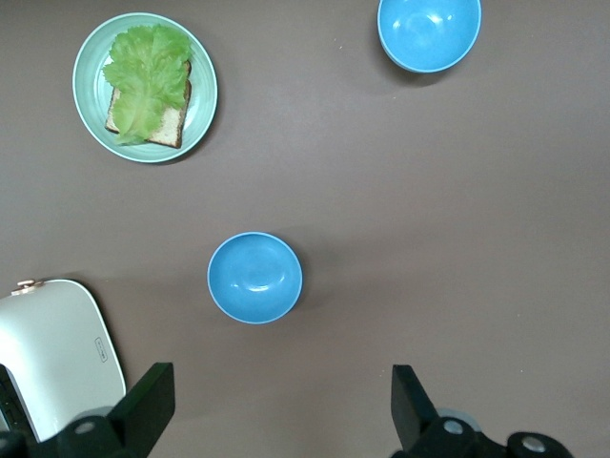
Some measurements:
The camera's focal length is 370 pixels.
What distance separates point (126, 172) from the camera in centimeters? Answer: 55.0 centimeters.
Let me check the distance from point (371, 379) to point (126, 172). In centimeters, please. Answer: Around 50.5 centimeters.
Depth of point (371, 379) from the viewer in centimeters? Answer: 60.6 centimeters or so.
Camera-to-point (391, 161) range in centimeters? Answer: That's 55.2 centimeters.
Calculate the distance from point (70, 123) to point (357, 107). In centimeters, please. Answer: 42.4 centimeters or so.
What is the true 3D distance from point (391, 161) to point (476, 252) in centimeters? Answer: I get 19.6 centimeters.
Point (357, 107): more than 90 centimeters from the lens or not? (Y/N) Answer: N.
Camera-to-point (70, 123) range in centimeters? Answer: 53.9 centimeters.
